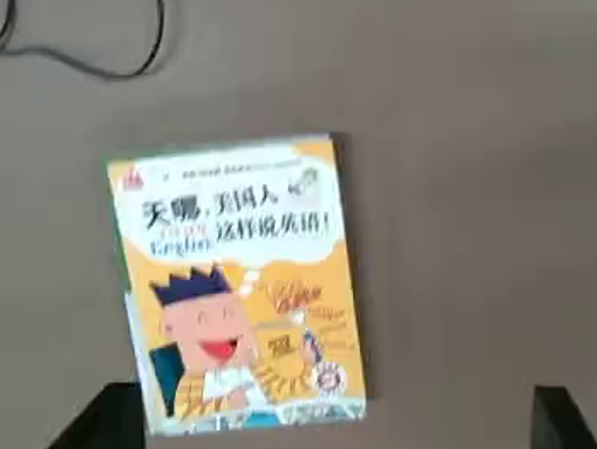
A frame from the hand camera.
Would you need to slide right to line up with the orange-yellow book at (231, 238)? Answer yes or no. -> no
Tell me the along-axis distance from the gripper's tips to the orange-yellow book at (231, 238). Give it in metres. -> Around 0.363 metres to go.
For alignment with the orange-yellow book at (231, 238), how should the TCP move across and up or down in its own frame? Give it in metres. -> It's 0.113 metres left and 0.041 metres down in the gripper's frame.
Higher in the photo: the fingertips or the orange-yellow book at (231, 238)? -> In the photo, the orange-yellow book at (231, 238) appears higher than the fingertips.
